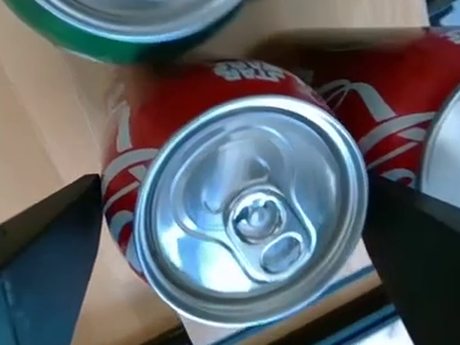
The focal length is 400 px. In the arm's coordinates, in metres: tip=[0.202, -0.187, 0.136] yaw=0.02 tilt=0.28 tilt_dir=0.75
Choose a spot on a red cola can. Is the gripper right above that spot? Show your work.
Red cola can: at (245, 203)
Spot straight below the gripper: (228, 199)
Error right in the image ≈ -0.004 m
Error up in the image ≈ 0.007 m
Image right, in the arm's axes = (cos(yaw), sin(yaw)) = (cos(0.02), sin(0.02)) = (1.000, 0.020)
Image up, in the arm's axes = (-sin(yaw), cos(yaw)) = (-0.020, 1.000)
Move = error right × image right + error up × image up = -0.004 × (1.000, 0.020) + 0.007 × (-0.020, 1.000) = (-0.004, 0.007) m
Target = tip + move = (0.202, -0.187) + (-0.004, 0.007) = (0.198, -0.180) m
Length of the move = √((-0.004)² + 0.007²) = 0.008 m
Lined up (within 0.02 m)? 0.008 < 0.02, so yes
